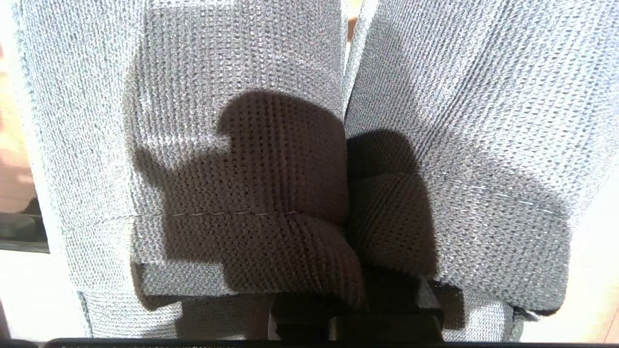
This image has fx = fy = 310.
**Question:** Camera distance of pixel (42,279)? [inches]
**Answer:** Depth: 10.6in.

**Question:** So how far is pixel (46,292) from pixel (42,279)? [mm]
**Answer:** Looks like 14mm.

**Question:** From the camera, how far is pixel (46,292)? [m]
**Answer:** Close to 0.274m.

